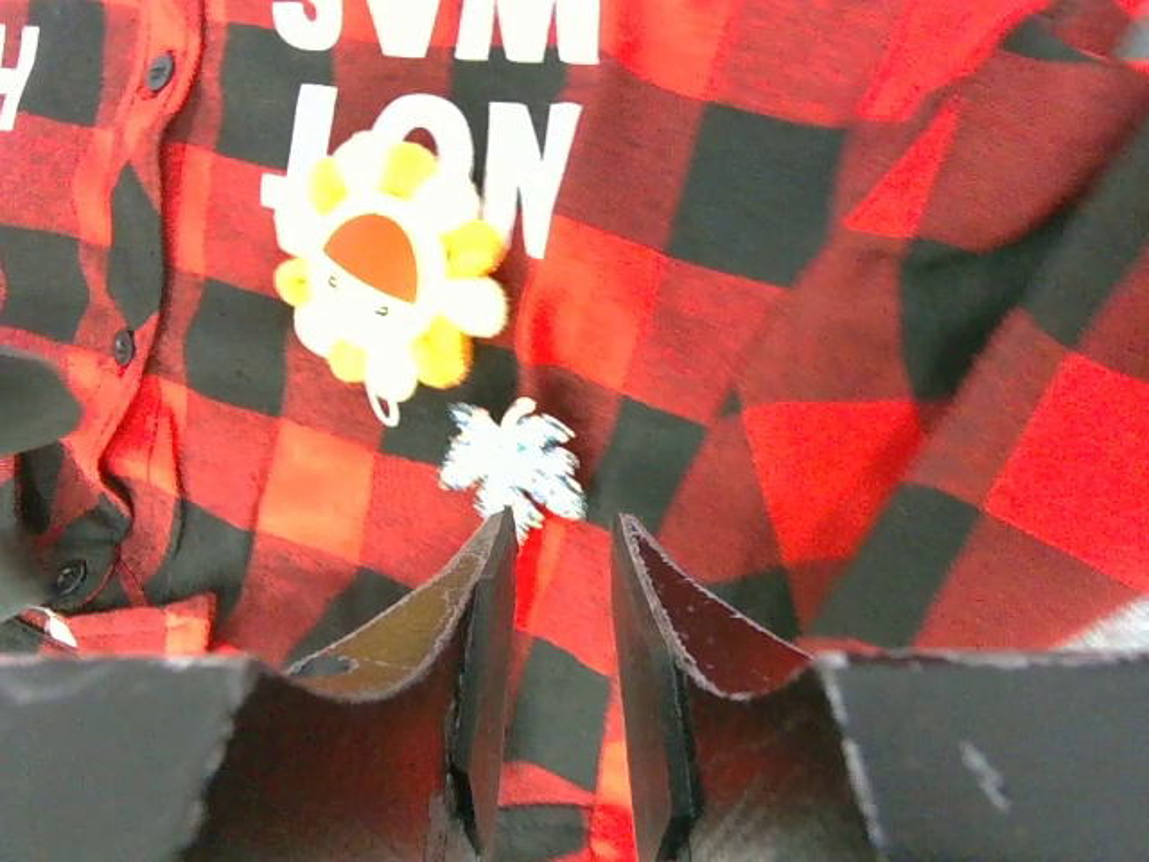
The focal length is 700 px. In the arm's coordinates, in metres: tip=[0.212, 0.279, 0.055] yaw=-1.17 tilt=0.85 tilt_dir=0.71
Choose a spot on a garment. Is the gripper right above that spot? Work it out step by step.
Garment: pixel (799, 327)
Going straight down, the gripper lands at: (609, 502)
Gap right in the image ≈ 0.047 m
Gap up in the image ≈ 0.044 m
Image right, in the arm's axes = (cos(yaw), sin(yaw)) = (cos(-1.17), sin(-1.17)) = (0.390, -0.921)
Image up, in the arm's axes = (-sin(yaw), cos(yaw)) = (0.921, 0.390)
Move = gap right × image right + gap up × image up = 0.047 × (0.390, -0.921) + 0.044 × (0.921, 0.390) = (0.059, -0.026) m
Target = tip + move = (0.212, 0.279) + (0.059, -0.026) = (0.271, 0.253) m
Length of the move = √(0.059² + (-0.026)²) = 0.064 m
Lined up (within 0.02 m)? 0.064 ≥ 0.02, so no
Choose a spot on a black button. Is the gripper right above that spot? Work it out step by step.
Black button: pixel (162, 67)
Going straight down, the gripper lands at: (609, 502)
Gap right in the image ≈ -0.139 m
Gap up in the image ≈ 0.128 m
Image right, in the arm's axes = (cos(yaw), sin(yaw)) = (cos(-1.17), sin(-1.17)) = (0.390, -0.921)
Image up, in the arm's axes = (-sin(yaw), cos(yaw)) = (0.921, 0.390)
Move = gap right × image right + gap up × image up = -0.139 × (0.390, -0.921) + 0.128 × (0.921, 0.390) = (0.064, 0.178) m
Target = tip + move = (0.212, 0.279) + (0.064, 0.178) = (0.276, 0.457) m
Length of the move = √(0.064² + 0.178²) = 0.189 m
Lined up (within 0.02 m)? 0.189 ≥ 0.02, so no
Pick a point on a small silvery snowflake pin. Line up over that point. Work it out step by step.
Small silvery snowflake pin: pixel (516, 458)
Going straight down, the gripper lands at: (609, 502)
Gap right in the image ≈ -0.025 m
Gap up in the image ≈ 0.012 m
Image right, in the arm's axes = (cos(yaw), sin(yaw)) = (cos(-1.17), sin(-1.17)) = (0.390, -0.921)
Image up, in the arm's axes = (-sin(yaw), cos(yaw)) = (0.921, 0.390)
Move = gap right × image right + gap up × image up = -0.025 × (0.390, -0.921) + 0.012 × (0.921, 0.390) = (0.001, 0.028) m
Target = tip + move = (0.212, 0.279) + (0.001, 0.028) = (0.213, 0.307) m
Length of the move = √(0.001² + 0.028²) = 0.028 m
Lined up before the move (within 0.02 m)? 0.028 ≥ 0.02, so no
